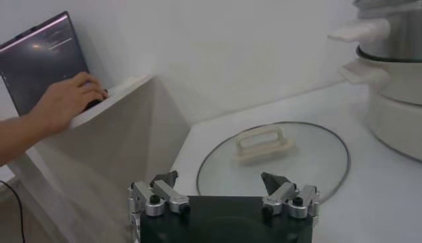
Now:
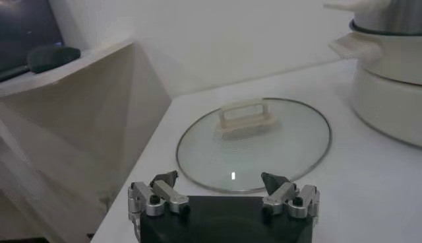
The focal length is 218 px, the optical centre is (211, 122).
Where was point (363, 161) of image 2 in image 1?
[385, 185]
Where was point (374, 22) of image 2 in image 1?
[379, 49]
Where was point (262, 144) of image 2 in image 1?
[280, 170]
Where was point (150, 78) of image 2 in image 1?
[169, 108]
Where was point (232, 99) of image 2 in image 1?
[248, 124]
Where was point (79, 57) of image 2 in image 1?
[106, 97]
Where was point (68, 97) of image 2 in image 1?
[95, 130]
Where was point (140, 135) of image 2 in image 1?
[162, 162]
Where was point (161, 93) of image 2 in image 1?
[180, 121]
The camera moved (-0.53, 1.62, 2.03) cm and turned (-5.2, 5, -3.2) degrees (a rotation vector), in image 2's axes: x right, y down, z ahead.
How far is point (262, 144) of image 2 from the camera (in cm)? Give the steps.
Match in image 1: (280, 170)
Lens distortion: small
Corrected for the turn = (280, 170) rotated by (5.2, -5, 3.2) degrees = (257, 152)
Disparity in y = 152 − 144 = 8 px, too small to triangulate
Depth by eye ≈ 37.1 cm
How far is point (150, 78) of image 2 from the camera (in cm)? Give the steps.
Match in image 1: (169, 108)
Lens distortion: small
Corrected for the turn = (169, 108) rotated by (5.2, -5, 3.2) degrees = (150, 84)
Disparity in y = 84 − 78 = 6 px, too small to triangulate
Depth by eye ≈ 67.8 cm
